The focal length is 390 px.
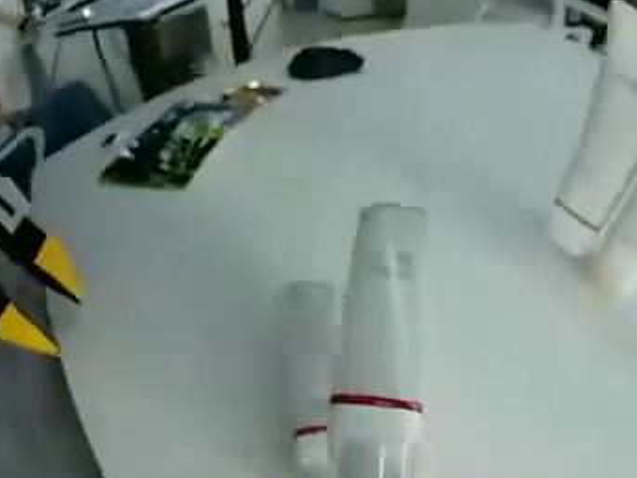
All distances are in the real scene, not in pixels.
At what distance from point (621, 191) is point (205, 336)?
0.286 m

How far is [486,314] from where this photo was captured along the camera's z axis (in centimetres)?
22.6

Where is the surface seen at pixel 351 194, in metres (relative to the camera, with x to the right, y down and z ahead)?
(0.026, -0.035, 0.308)

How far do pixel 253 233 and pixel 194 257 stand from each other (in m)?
0.046

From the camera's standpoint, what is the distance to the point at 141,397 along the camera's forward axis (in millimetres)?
198

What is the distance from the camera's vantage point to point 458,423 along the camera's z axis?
0.179 metres

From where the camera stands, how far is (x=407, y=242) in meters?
0.137

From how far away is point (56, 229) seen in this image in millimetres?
312

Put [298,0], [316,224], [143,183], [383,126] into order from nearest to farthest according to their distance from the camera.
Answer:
[316,224], [143,183], [383,126], [298,0]

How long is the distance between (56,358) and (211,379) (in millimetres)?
129

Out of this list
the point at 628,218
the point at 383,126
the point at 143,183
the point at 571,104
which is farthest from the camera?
the point at 571,104

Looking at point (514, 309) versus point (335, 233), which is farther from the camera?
point (335, 233)

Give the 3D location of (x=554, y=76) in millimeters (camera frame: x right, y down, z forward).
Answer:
(390, -306, 551)

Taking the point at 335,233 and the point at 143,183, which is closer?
the point at 335,233

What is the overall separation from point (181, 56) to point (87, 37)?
71.1 centimetres

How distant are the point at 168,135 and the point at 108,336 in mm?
244

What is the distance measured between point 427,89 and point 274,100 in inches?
7.38

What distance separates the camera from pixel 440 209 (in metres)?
0.294

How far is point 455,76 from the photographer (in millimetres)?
495

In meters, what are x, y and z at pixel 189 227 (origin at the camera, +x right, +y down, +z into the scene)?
(-0.100, -0.011, 0.293)

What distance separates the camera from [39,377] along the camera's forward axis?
0.209m

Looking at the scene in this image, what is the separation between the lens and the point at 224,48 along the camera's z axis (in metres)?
1.846

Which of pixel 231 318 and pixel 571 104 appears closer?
pixel 231 318
